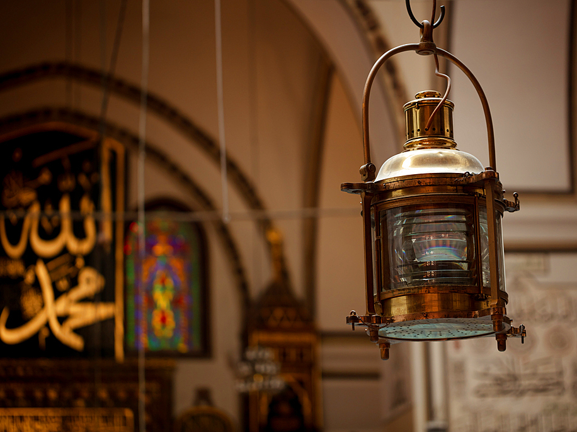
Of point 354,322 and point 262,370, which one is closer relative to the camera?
point 354,322

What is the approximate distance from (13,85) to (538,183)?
5654mm

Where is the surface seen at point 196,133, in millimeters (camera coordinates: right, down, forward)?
(-982, -884, 9120)

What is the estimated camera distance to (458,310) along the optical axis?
1.57 metres

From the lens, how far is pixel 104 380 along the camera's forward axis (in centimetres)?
888

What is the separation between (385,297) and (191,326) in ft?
25.8

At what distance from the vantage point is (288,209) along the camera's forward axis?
9157 millimetres

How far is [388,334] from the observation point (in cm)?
174

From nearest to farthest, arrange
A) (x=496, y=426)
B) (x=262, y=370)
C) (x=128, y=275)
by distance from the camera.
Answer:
(x=496, y=426)
(x=262, y=370)
(x=128, y=275)

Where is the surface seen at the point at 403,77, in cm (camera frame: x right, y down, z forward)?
(75, -90, 550)

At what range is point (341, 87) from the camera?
845 centimetres

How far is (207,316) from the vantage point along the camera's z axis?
9283mm

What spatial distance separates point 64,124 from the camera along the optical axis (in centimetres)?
918

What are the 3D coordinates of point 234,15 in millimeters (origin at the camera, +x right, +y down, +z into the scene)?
(-522, -1925, 8146)

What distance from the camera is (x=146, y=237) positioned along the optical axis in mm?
9642

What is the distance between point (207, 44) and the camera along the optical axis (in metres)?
8.42

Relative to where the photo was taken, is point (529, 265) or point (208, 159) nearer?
point (529, 265)

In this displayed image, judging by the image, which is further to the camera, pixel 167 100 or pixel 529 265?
pixel 167 100

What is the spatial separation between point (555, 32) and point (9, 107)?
19.1ft

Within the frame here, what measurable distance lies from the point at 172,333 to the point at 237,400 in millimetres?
1021

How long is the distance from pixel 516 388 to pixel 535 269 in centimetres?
76

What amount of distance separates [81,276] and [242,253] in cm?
175

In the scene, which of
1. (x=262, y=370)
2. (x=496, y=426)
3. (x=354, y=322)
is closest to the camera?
(x=354, y=322)
